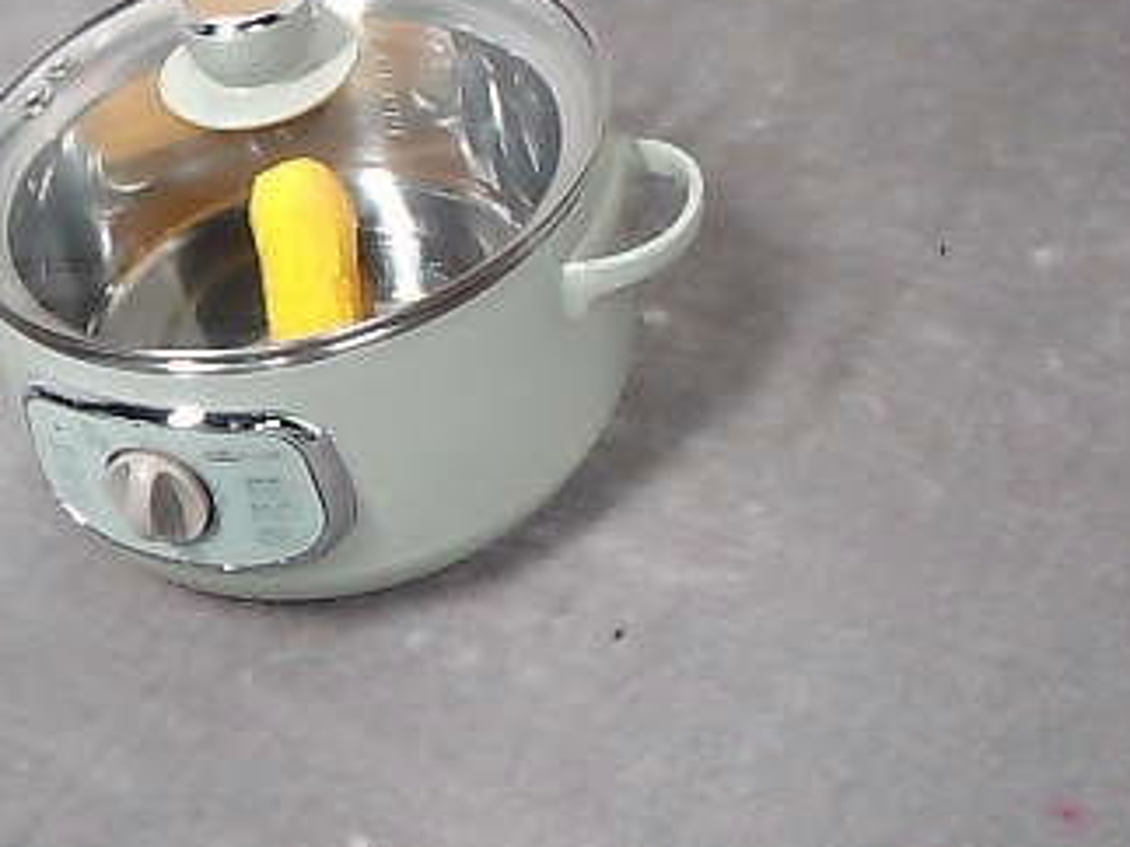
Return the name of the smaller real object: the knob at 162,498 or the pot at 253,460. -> The knob
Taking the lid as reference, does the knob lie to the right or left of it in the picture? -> Left
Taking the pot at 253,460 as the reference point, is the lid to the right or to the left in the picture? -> Right
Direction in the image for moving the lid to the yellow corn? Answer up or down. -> Down
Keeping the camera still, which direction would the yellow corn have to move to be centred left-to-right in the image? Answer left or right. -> Right
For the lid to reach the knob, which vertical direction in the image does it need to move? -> Down
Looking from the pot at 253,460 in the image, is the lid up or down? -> Up
